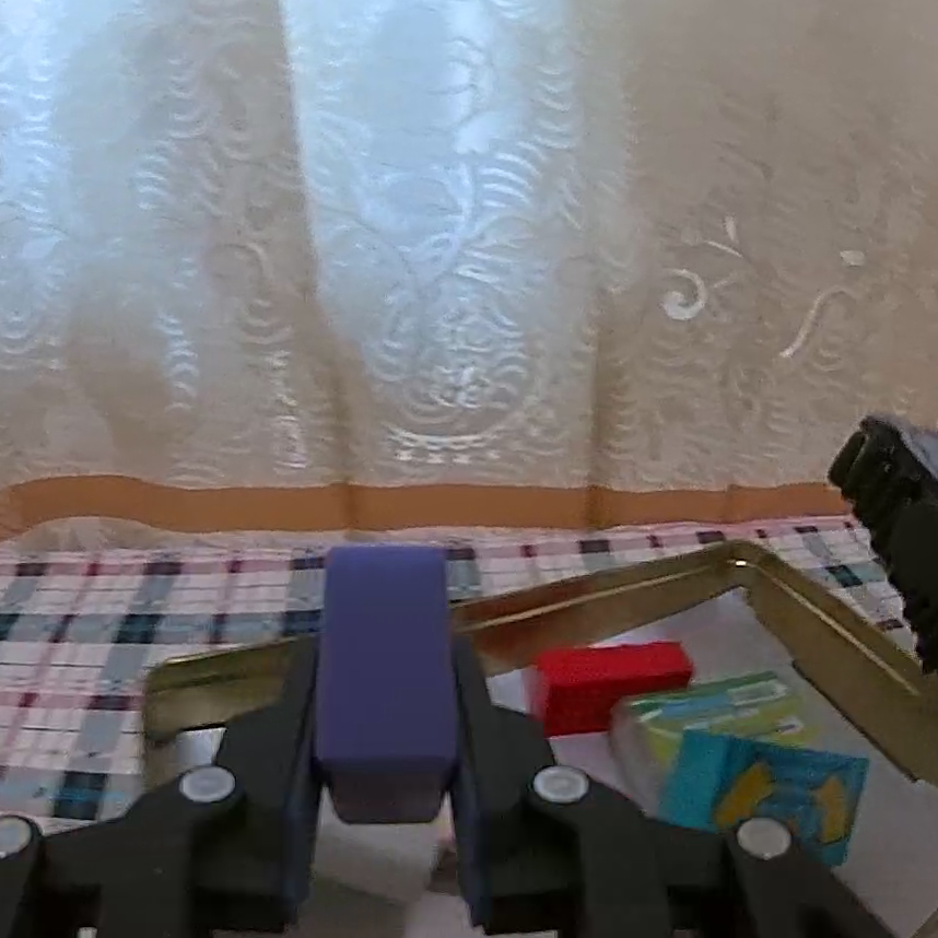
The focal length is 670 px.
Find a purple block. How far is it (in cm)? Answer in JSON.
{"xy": [388, 696], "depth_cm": 9.2}
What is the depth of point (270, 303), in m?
0.33
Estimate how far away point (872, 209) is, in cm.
30.3
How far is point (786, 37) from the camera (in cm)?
25.8
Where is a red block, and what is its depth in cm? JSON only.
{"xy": [576, 687], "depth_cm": 23.9}
